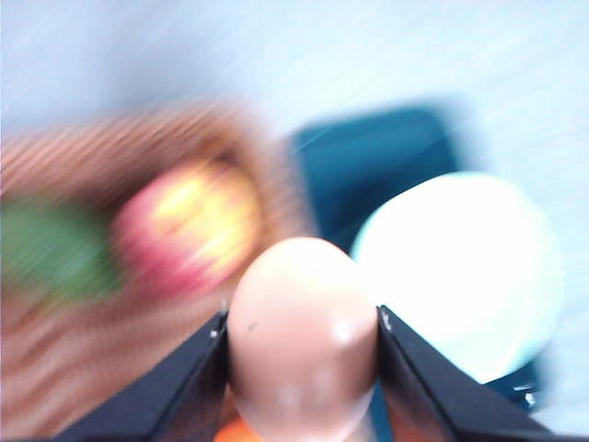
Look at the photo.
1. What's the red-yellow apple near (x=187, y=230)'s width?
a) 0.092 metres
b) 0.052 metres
a
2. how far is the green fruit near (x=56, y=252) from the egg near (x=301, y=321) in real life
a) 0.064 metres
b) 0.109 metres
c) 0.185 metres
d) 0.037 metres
c
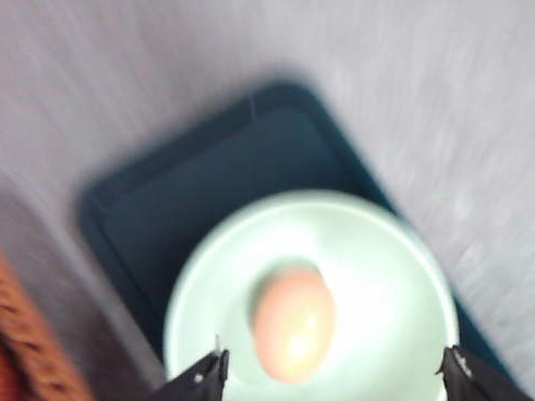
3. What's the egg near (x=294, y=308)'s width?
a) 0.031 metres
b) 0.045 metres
b
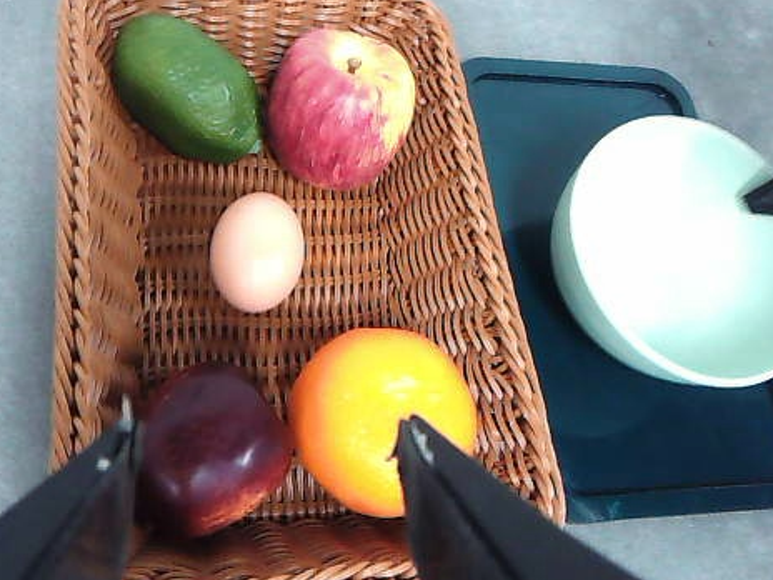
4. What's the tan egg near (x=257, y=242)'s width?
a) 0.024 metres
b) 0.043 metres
b
